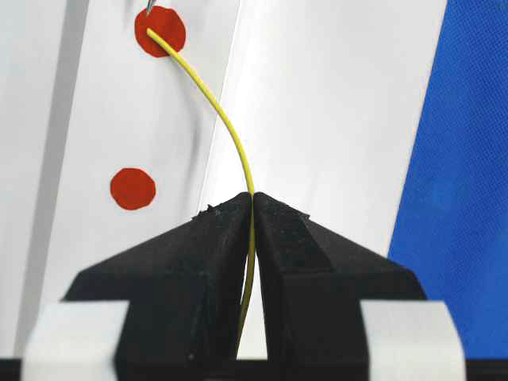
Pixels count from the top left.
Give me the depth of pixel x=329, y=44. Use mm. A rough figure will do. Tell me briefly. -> 214mm or so.
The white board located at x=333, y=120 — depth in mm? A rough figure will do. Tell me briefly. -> About 219mm from the camera.
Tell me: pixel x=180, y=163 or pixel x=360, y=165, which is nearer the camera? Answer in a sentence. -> That would be pixel x=180, y=163.
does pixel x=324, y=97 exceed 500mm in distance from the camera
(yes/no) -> No.
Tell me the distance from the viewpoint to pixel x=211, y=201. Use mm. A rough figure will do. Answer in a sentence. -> The depth is 218mm.
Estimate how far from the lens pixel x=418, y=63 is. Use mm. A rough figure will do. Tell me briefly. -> 218mm from the camera.
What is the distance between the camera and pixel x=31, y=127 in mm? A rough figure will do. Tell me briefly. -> 207mm, roughly.
